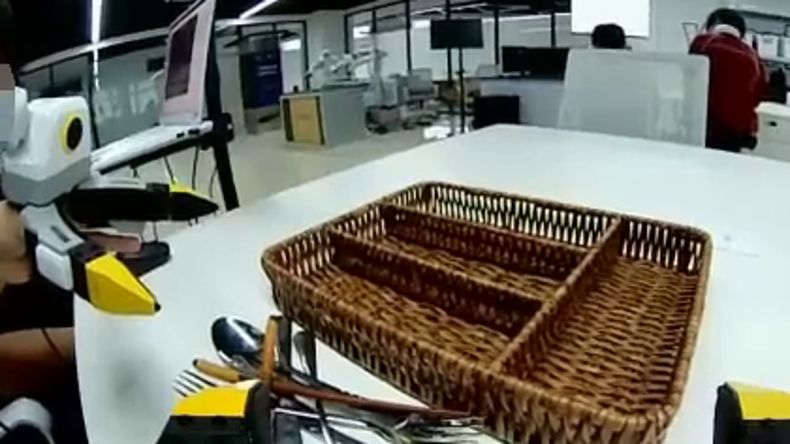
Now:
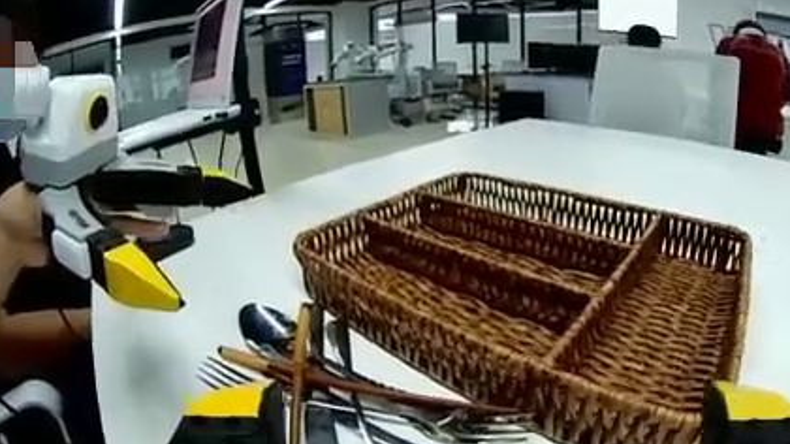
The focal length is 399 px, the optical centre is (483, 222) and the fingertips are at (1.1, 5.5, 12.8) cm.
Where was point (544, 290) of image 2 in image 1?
[498, 297]
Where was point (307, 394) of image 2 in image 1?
[275, 402]
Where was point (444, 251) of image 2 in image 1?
[405, 261]
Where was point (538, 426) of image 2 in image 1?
[490, 428]
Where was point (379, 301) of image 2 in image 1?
[339, 313]
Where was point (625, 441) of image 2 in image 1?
[573, 442]
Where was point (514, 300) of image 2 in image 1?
[471, 307]
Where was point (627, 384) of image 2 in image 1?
[581, 387]
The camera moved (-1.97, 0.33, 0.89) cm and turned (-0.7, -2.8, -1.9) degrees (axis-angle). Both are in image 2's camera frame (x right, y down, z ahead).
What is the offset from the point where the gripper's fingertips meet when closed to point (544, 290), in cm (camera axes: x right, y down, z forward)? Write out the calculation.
In image 1: (498, 297)
Lens distortion: small
With the camera's turn undone = (498, 297) rotated by (0.7, 2.8, 1.9) degrees = (515, 293)
Disparity in x = 515 − 544 = -29 px
Pixels from centre = 515 − 483 = 32 px
Depth = (focal length × move right − pixels from centre × move ahead) / disparity = (399 × (-1.97) − 32 × 0.89) / (-29) = (-786.03 − 28.48) / (-29) = -814.51 / (-29) = 28.1 cm
Right of the camera ≈ 4.4 cm
Down from the camera ≈ 4.9 cm
Offset = (right, down, depth) − fingertips = (4.4, 4.9, 28.1) − (1.1, 5.5, 12.8) = (3.3, -0.6, 15.3) cm
Is that point where the fingertips would close? no
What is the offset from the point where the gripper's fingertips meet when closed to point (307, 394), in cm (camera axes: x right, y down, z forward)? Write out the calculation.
In image 1: (275, 402)
Lens distortion: too large to triangulate
Estimated depth ≈ 22.1 cm
Right of the camera ≈ -11.3 cm
Down from the camera ≈ 11.1 cm
Offset = (right, down, depth) − fingertips = (-11.3, 11.1, 22.1) − (1.1, 5.5, 12.8) = (-12.4, 5.6, 9.3) cm
Is that point where the fingertips would close? no
